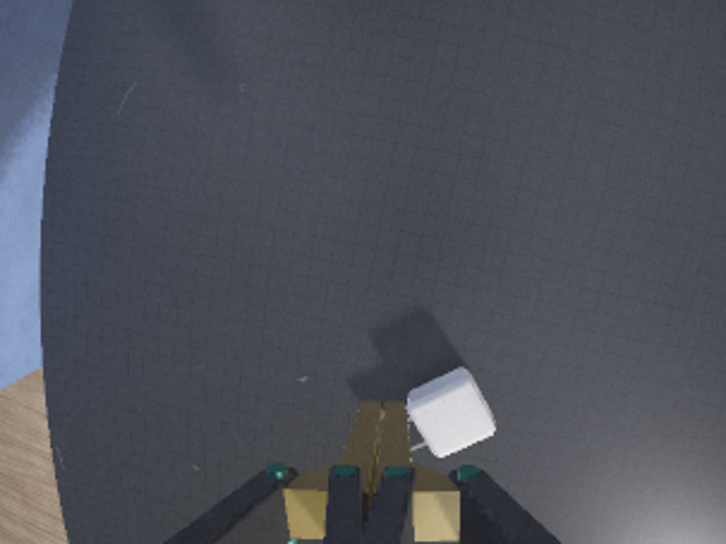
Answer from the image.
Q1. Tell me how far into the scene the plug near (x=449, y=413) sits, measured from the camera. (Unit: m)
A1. 0.199

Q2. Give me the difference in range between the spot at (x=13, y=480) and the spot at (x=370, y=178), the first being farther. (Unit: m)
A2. 0.862

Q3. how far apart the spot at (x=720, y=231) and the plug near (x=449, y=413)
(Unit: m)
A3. 0.135

